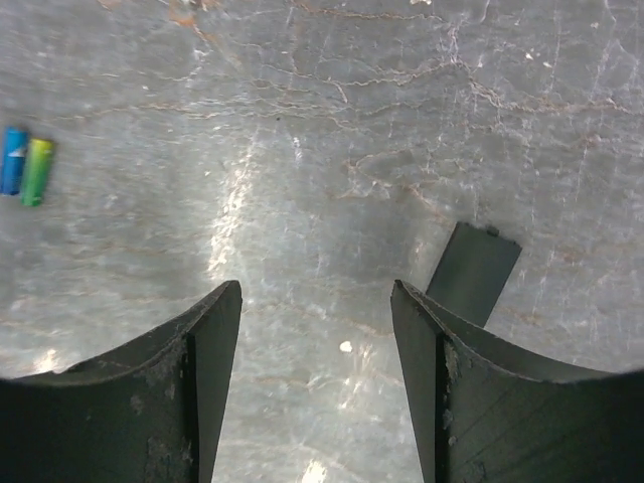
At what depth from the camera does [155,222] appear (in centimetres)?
24.6

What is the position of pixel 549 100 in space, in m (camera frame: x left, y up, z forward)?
(-0.124, 0.077, 0.211)

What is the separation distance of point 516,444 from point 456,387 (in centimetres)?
2.1

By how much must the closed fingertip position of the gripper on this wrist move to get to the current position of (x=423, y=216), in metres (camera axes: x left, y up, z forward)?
(-0.062, 0.033, 0.078)

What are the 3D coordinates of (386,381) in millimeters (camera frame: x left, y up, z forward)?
(-42, -87, 244)

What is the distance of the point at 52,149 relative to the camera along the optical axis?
0.809 ft

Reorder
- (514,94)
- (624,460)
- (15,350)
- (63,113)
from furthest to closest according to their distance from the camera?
(15,350), (63,113), (514,94), (624,460)

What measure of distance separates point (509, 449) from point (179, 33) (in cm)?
25.3

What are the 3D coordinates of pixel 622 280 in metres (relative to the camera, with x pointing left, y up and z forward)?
(-0.171, -0.022, 0.220)

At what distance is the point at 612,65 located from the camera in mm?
205

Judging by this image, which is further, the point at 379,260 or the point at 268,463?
the point at 268,463

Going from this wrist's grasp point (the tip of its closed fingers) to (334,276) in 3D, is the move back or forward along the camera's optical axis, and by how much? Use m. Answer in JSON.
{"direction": "forward", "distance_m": 0.089}

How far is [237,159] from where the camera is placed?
23.5 cm

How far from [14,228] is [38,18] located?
0.435ft

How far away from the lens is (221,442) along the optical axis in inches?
10.40

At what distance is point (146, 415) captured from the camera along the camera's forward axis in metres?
0.069

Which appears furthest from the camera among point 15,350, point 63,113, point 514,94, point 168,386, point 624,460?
point 15,350

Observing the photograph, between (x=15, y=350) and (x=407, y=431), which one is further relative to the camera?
(x=15, y=350)

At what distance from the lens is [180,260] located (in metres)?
0.248

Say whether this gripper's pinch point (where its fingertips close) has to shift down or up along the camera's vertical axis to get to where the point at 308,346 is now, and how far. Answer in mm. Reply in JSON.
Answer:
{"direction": "down", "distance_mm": 47}

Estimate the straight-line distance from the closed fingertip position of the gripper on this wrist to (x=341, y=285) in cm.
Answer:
9.1

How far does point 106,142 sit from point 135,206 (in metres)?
0.043

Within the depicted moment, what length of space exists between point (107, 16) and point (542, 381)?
282 millimetres

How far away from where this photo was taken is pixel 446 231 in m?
0.227

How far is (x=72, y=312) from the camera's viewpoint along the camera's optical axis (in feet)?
0.861

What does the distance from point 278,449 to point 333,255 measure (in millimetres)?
137
